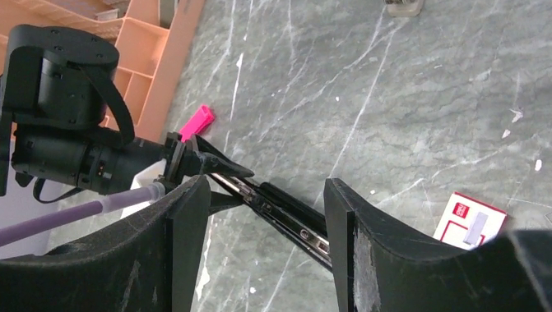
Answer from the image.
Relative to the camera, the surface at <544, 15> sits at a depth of 27 centimetres.
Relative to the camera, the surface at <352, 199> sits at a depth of 11 centimetres.
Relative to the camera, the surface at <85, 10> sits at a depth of 73 centimetres.
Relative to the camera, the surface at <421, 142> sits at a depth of 31 centimetres.
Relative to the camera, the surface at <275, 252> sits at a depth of 39 centimetres.
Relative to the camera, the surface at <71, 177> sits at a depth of 29 centimetres.
